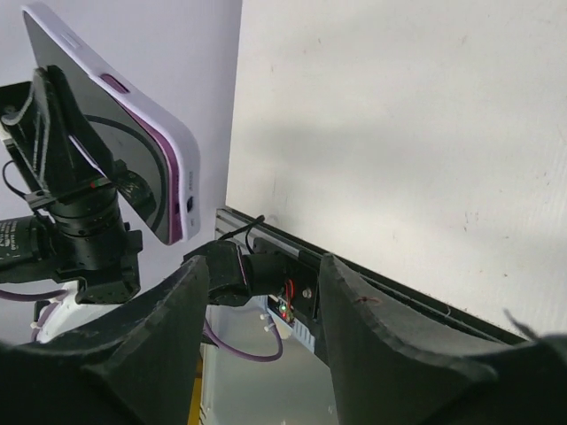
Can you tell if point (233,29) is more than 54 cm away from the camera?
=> Yes.
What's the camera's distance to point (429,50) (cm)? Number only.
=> 36.3
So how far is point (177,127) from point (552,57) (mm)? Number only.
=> 269
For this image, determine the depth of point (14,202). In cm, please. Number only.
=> 65.3
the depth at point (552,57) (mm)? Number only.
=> 273
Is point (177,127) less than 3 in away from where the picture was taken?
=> No.
